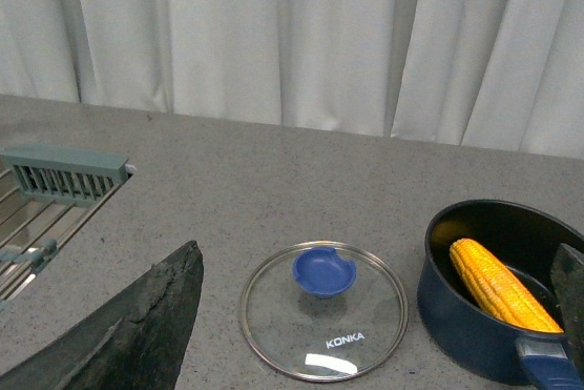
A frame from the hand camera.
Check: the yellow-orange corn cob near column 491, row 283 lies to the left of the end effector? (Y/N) N.
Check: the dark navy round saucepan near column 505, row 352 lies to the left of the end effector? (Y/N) N.
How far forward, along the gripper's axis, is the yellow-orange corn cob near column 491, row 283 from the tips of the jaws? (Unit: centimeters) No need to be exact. About 21 cm.
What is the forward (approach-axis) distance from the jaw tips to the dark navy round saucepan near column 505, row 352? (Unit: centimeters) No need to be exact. About 14 cm.
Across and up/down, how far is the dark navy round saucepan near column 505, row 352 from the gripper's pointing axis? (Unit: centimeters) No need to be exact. 13 cm to the right / 22 cm down.
